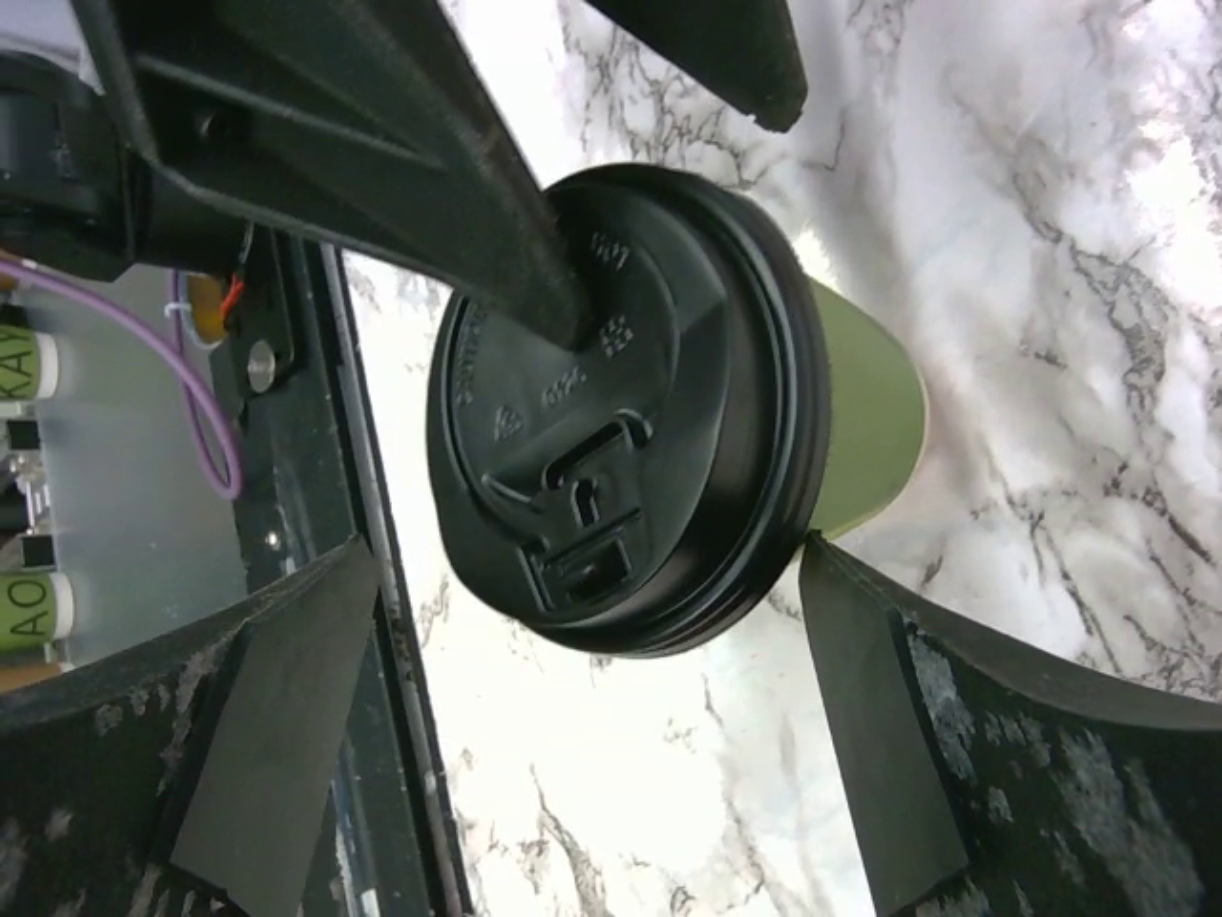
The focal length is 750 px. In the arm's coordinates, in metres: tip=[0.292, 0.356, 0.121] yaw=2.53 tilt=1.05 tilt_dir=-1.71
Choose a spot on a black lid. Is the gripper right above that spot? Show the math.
Black lid: pixel (625, 482)
Where the gripper would land: (585, 561)
Offset right in the image ~ 0.022 m
Offset up in the image ~ 0.016 m
Image right, in the arm's axes = (cos(yaw), sin(yaw)) = (cos(2.53), sin(2.53)) = (-0.819, 0.574)
Image up, in the arm's axes = (-sin(yaw), cos(yaw)) = (-0.574, -0.819)
Move = offset right * image right + offset up * image up = 0.022 * (-0.819, 0.574) + 0.016 * (-0.574, -0.819) = (-0.027, 0.000) m
Target = tip + move = (0.292, 0.356) + (-0.027, 0.000) = (0.265, 0.356) m
Distance to move = sqrt((-0.027)**2 + 0.000**2) = 0.027 m
Lined up (within 0.02 m)? 0.027 >= 0.02, so no
